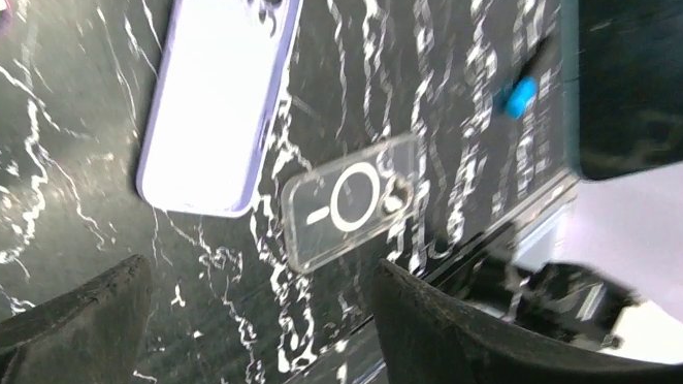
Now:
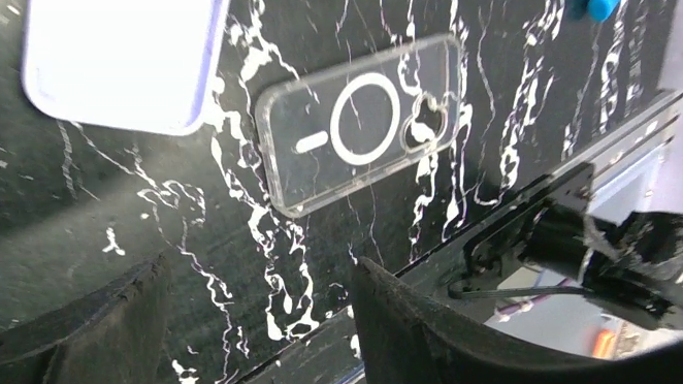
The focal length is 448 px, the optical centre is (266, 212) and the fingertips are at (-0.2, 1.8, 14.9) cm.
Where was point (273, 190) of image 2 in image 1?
[290, 252]
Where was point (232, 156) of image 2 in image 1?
[263, 228]
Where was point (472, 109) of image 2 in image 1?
[428, 185]
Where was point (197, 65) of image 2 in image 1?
[247, 166]
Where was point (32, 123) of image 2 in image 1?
[136, 211]
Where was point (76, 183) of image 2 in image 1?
[159, 252]
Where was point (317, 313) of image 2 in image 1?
[315, 348]
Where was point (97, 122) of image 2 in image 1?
[178, 209]
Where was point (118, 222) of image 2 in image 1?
[183, 280]
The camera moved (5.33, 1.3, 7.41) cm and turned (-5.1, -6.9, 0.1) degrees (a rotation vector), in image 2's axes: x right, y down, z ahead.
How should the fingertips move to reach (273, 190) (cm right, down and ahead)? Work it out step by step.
In image 1: (290, 252)
Lens distortion: small
Corrected for the turn = (290, 252) rotated by (5.1, 6.9, -0.1) degrees = (345, 212)
Shift in x = 345 − 273 = 72 px
Pixels from centre = 345 − 266 = 79 px
Depth = (focal length × move right − pixels from centre × move ahead) ÷ shift = (448 × 5.33 − 79 × 7.41) ÷ 72 = (2387.84 − 585.39) ÷ 72 = 1802.45 ÷ 72 = 25.0 cm
Right of the camera = (x − centre x) × depth ÷ focal length = (273 − 266) × 25.0 ÷ 448 = 0.4 cm
Down from the camera = (y − centre y) × depth ÷ focal length = (190 − 212) × 25.0 ÷ 448 = -1.2 cm
From the fingertips = (right, down, depth) − fingertips = (0.4, -1.2, 25.0) − (-0.2, 1.8, 14.9) = (0.6, -3.0, 10.1) cm
Is that point where the fingertips would close? no
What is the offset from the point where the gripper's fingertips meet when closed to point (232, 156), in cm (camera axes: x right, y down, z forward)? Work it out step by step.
In image 1: (263, 228)
Lens distortion: small
Corrected for the turn = (263, 228) rotated by (5.1, 6.9, -0.1) degrees = (317, 188)
Shift in x = 317 − 232 = 85 px
Pixels from centre = 317 − 266 = 51 px
Depth = (focal length × move right − pixels from centre × move ahead) ÷ shift = (448 × 5.33 − 51 × 7.41) ÷ 85 = (2387.84 − 377.91) ÷ 85 = 2009.93 ÷ 85 = 23.6 cm
Right of the camera = (x − centre x) × depth ÷ focal length = (232 − 266) × 23.6 ÷ 448 = -1.8 cm
Down from the camera = (y − centre y) × depth ÷ focal length = (156 − 212) × 23.6 ÷ 448 = -3.0 cm
From the fingertips = (right, down, depth) − fingertips = (-1.8, -3.0, 23.6) − (-0.2, 1.8, 14.9) = (-1.6, -4.8, 8.7) cm
Is that point where the fingertips would close? no
